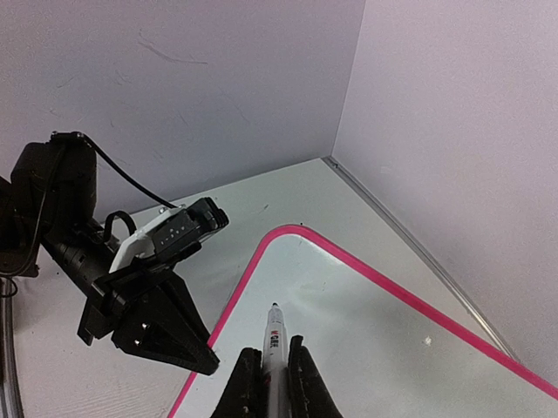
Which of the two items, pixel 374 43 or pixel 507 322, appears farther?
pixel 374 43

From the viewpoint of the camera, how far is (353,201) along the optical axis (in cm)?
61.0

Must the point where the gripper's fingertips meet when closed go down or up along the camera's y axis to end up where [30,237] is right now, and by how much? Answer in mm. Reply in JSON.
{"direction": "up", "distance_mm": 28}

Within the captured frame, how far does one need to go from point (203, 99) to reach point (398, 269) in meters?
0.45

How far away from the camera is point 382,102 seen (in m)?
0.55

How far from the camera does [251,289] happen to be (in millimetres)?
196

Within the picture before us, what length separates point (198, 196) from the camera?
0.58 m

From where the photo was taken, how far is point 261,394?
0.230ft

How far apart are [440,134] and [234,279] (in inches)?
16.57

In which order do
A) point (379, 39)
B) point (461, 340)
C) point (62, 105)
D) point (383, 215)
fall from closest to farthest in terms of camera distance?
point (461, 340) → point (62, 105) → point (379, 39) → point (383, 215)

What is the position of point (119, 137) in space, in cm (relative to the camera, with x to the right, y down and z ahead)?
(-25.1, -11.8, 43.9)

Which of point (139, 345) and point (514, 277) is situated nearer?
point (139, 345)

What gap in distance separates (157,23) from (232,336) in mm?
414

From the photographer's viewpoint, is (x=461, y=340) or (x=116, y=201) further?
(x=116, y=201)

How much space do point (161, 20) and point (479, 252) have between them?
24.96 inches

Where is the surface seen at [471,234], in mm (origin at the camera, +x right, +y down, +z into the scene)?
(349, 45, 448)

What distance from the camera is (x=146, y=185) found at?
52.7 cm

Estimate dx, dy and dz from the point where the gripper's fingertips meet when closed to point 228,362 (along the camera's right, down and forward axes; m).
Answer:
(-0.036, 0.066, 0.113)

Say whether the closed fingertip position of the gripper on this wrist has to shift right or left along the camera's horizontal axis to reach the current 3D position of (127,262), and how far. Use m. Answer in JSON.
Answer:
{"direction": "left", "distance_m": 0.112}

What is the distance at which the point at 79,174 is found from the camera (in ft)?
0.64

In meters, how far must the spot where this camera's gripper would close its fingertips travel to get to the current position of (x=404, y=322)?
0.10

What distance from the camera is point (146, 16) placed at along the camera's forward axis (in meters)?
0.34

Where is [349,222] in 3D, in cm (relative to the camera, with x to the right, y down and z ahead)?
(14.7, 2.6, 56.6)

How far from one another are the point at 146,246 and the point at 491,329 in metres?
0.56

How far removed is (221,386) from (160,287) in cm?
9.5

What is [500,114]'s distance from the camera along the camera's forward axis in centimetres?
34.1

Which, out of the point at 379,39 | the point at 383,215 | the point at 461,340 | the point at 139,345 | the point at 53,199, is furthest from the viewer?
the point at 383,215
